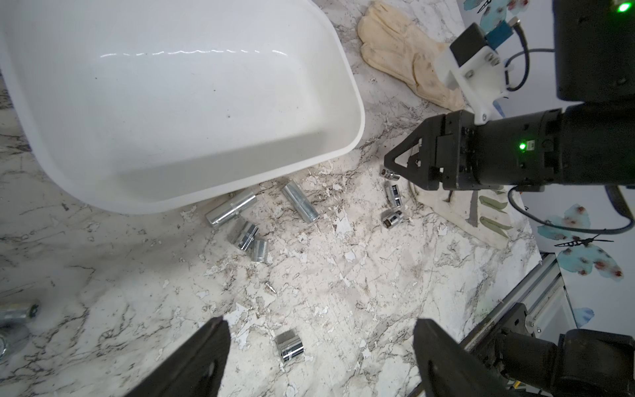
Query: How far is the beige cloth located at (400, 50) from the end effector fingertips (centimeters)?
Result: approx 42.3 centimeters
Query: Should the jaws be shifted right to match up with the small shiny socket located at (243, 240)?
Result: No.
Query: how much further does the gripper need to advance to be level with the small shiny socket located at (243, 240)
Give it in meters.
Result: 0.111 meters along the approach axis.
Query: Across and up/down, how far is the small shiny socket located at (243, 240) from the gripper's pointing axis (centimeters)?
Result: You'd move 7.3 centimeters to the left and 3.8 centimeters down.
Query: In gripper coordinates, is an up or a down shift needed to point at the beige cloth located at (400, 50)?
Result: To aim directly at the beige cloth located at (400, 50), the end effector must shift, in its own frame, up.
